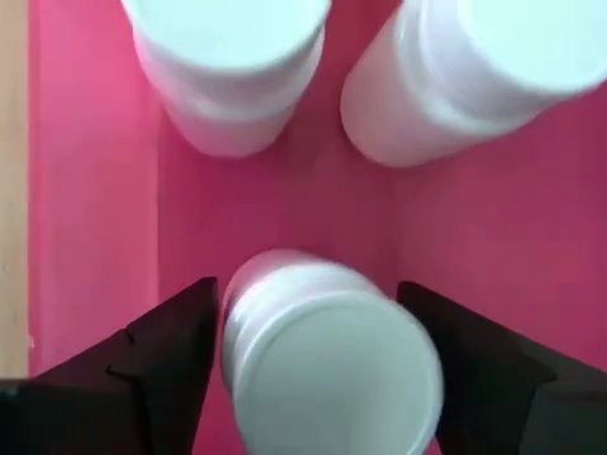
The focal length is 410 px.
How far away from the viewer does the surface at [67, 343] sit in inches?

4.9

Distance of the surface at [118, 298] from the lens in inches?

5.0

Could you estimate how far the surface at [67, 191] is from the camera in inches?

4.9

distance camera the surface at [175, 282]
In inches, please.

5.2

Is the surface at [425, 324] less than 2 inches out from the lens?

no

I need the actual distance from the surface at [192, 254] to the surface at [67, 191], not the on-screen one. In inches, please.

1.7

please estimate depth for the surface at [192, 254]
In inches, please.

5.2

